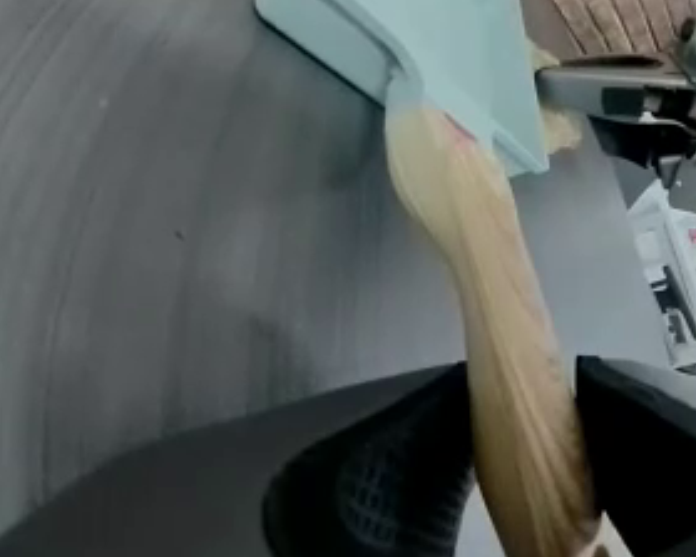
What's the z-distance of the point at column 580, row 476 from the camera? 2.9 in
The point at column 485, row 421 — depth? 3.4 in
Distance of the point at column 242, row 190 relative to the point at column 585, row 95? 8.0 in
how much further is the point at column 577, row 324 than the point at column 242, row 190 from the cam 5.3 in
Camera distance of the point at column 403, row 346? 5.2 in
